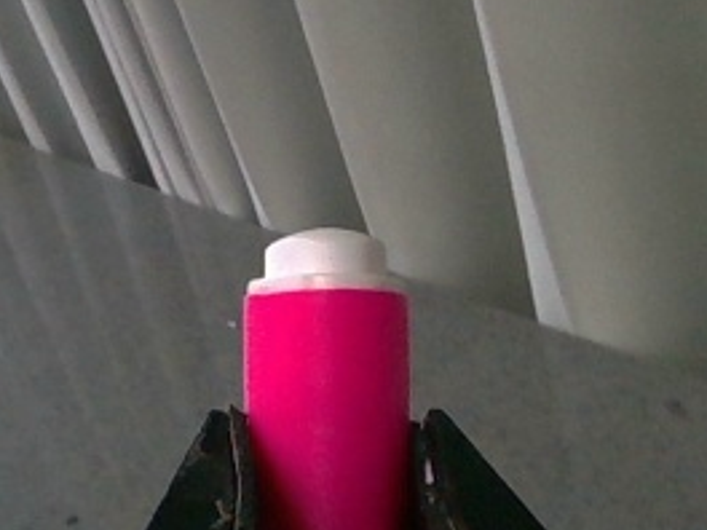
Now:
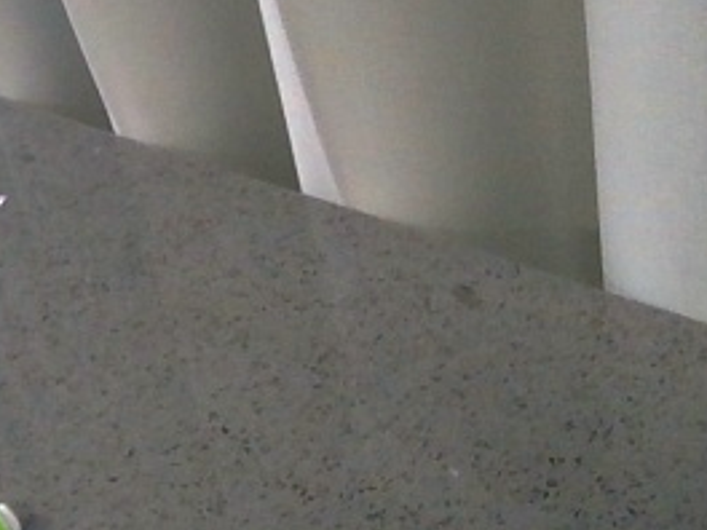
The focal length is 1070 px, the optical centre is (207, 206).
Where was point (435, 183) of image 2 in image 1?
[650, 319]
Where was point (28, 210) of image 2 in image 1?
hidden
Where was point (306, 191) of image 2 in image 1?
[543, 320]
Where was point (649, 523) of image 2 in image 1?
out of view
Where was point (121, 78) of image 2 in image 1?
[393, 227]
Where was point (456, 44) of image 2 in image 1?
[667, 218]
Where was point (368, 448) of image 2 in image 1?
[604, 517]
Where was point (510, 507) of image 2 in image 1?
out of view
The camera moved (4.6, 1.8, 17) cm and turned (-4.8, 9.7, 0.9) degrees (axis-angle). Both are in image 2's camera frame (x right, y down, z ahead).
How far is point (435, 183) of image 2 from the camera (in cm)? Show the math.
Match in image 1: (650, 319)
Lens distortion: small
Without the rotation = (650, 319) rotated by (4.8, -9.7, -0.9) degrees = (449, 220)
Shift in y = 220 - 183 = 37 px
Pixels from centre = 220 - 206 = 14 px
Depth = (focal length * move down - pixels from centre * move ahead) / shift = (1070 * 1.8 - 14 * 17) / 37 = (1926 - 238) / 37 = 1688 / 37 = 45.6 cm
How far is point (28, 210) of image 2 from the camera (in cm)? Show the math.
Match in image 1: hidden, so can't triangulate
Depth ~ 55.5 cm
